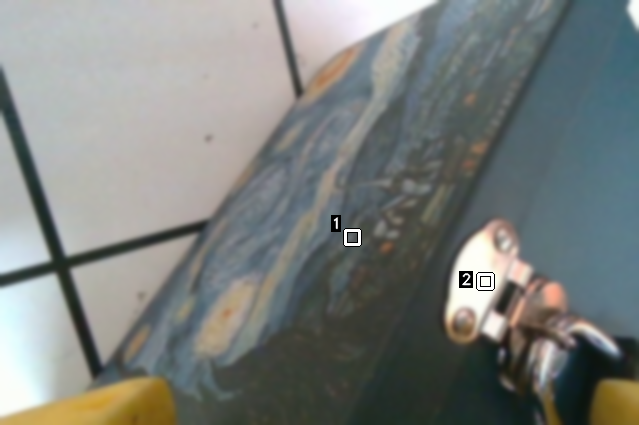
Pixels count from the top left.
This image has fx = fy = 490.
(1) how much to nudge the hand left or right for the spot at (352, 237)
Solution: Approximately 0.006 meters to the left.
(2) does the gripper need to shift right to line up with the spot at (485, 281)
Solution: Yes.
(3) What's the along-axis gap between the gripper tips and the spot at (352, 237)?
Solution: The spot at (352, 237) is 0.022 meters ahead.
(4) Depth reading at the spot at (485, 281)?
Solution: Somewhere near 0.084 meters.
